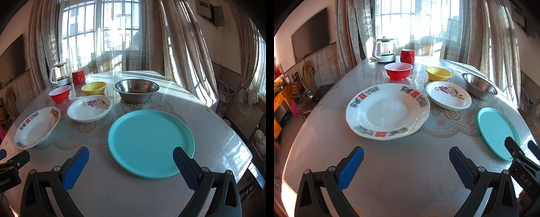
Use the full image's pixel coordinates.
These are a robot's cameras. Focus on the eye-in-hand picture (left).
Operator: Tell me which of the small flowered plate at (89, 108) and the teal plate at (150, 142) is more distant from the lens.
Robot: the small flowered plate
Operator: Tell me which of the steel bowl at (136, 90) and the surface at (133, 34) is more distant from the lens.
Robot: the surface at (133, 34)
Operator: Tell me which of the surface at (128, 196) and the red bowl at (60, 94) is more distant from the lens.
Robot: the red bowl at (60, 94)
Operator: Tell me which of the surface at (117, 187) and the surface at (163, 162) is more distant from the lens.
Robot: the surface at (163, 162)
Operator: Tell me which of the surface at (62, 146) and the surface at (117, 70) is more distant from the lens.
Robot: the surface at (117, 70)
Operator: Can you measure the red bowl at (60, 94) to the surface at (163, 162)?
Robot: 0.441 metres
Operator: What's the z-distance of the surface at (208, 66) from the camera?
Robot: 0.878 metres
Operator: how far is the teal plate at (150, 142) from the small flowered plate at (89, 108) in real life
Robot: 0.232 metres
